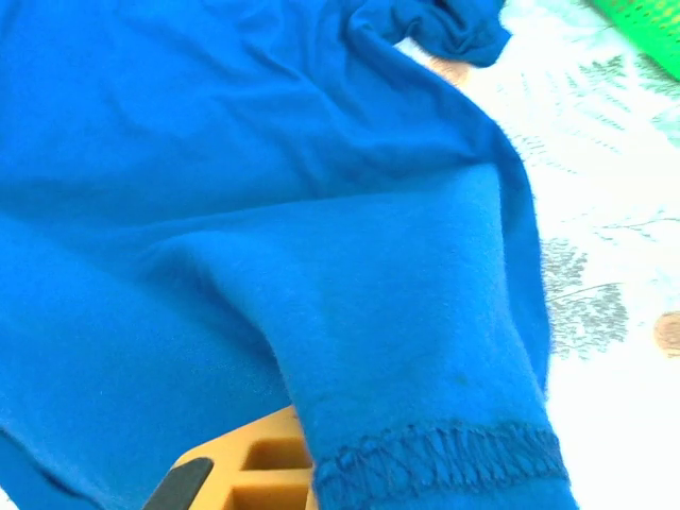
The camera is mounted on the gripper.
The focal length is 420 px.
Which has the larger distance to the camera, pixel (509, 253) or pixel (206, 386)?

pixel (509, 253)

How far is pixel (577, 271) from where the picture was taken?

10.9 inches

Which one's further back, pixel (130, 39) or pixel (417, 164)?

pixel (130, 39)

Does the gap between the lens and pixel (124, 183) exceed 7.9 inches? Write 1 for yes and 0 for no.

1

